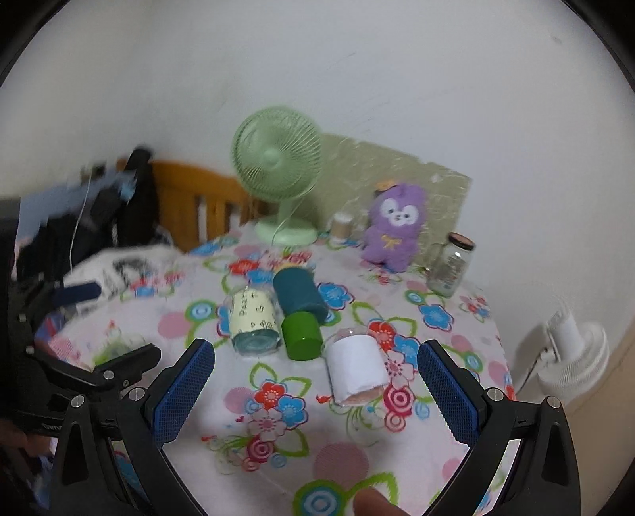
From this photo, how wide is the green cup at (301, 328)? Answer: about 46mm
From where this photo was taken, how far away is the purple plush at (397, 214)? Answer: about 552mm
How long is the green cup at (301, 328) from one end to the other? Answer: about 66mm
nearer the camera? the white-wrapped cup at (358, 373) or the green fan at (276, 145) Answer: the white-wrapped cup
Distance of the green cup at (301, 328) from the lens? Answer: about 301mm
